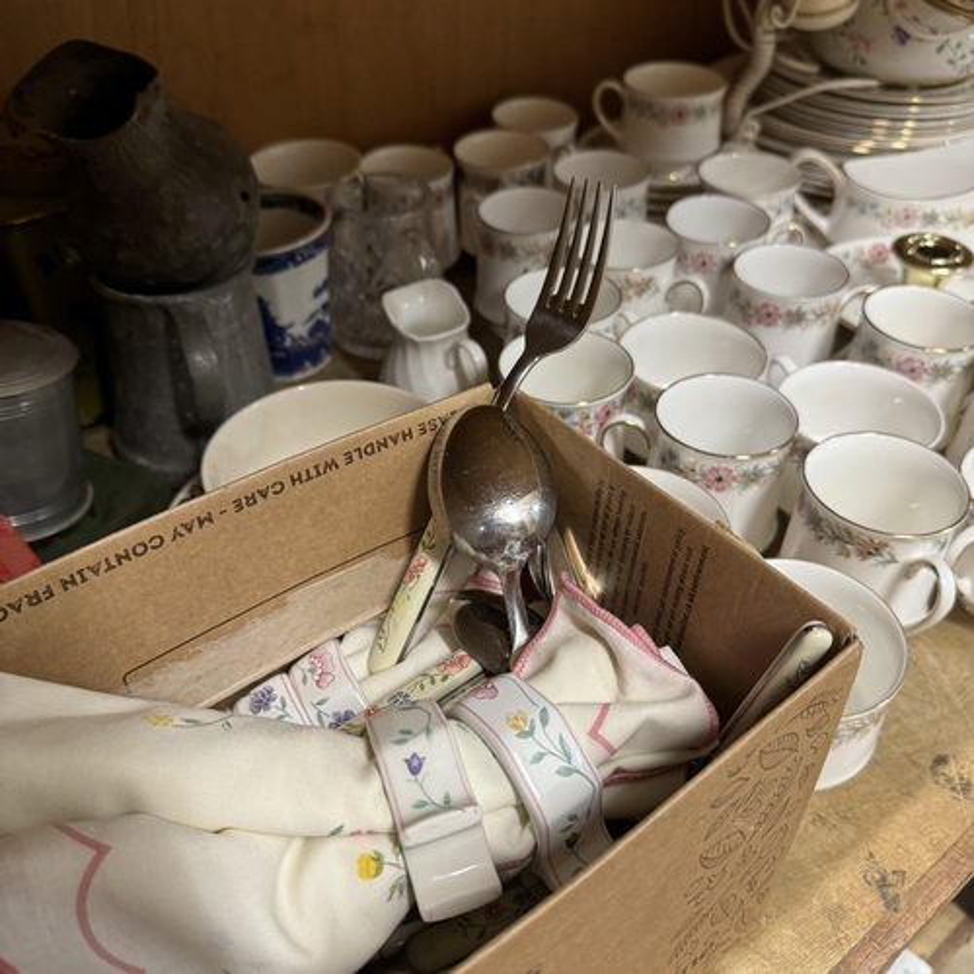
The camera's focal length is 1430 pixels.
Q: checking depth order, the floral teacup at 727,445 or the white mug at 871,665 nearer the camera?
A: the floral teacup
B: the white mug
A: B: the white mug
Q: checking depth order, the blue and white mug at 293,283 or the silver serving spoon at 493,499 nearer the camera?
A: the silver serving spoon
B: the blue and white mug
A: A: the silver serving spoon
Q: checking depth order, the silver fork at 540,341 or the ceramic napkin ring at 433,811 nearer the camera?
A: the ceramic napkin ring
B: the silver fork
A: A: the ceramic napkin ring
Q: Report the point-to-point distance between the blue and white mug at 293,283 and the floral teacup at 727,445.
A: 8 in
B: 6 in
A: A: 8 in
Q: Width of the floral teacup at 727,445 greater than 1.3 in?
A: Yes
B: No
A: A: Yes
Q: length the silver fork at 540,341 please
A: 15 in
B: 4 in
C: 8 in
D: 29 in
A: C: 8 in
